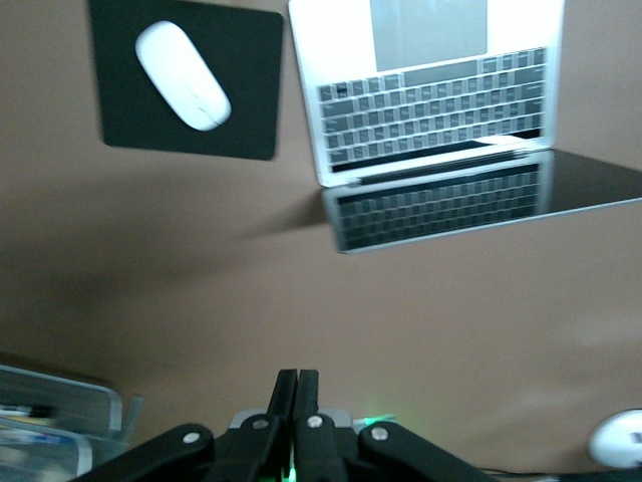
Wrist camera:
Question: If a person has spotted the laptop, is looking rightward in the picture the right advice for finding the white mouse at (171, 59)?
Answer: no

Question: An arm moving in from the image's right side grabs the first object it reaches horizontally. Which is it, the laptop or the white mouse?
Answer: the laptop

